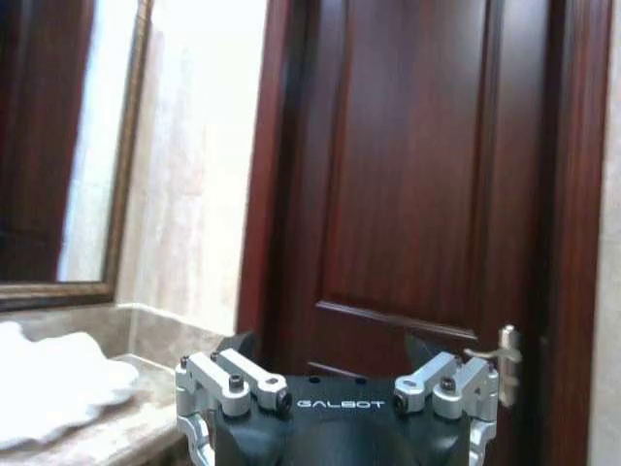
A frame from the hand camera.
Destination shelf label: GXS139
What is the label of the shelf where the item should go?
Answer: The item should go to the shelf labelled GXS139.
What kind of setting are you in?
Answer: You appear to be in a bathroom or washroom with stone-look walls and a counter.
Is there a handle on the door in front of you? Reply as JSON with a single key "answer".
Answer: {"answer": "yes"}
Is the point at 49,388 or the spot at pixel 476,219 the nearer one?
Answer: The point at 49,388.
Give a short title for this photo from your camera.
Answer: Gripper facing a dark wooden door
